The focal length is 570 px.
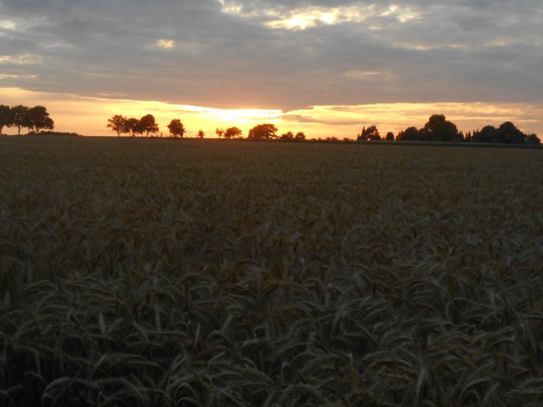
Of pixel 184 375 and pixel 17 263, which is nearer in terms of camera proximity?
pixel 184 375

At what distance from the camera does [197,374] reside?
2.20 meters

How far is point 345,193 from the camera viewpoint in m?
9.18

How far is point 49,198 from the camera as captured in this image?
23.5ft

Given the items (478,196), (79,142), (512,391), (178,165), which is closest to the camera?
(512,391)

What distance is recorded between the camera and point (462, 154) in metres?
38.1

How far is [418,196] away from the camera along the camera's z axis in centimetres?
942

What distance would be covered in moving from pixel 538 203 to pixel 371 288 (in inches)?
246

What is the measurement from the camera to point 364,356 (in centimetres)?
257

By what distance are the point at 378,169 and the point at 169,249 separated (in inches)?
523

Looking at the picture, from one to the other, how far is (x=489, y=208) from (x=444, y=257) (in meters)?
3.83

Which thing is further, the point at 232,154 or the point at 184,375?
the point at 232,154

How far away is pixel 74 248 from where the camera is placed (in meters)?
4.30

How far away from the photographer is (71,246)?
4.41 m

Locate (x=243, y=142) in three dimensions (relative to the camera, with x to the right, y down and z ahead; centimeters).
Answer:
(-279, -603, 5685)

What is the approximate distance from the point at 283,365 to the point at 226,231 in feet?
9.73

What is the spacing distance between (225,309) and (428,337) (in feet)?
3.37

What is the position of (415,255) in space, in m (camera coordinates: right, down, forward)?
(1.16, 0.42, 4.71)

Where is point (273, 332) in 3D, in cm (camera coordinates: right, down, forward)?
(1, 63, 280)

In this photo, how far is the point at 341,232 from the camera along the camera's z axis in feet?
17.8

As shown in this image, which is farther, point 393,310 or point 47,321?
point 393,310

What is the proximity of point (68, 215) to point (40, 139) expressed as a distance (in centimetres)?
5310

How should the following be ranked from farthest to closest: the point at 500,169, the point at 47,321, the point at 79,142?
1. the point at 79,142
2. the point at 500,169
3. the point at 47,321
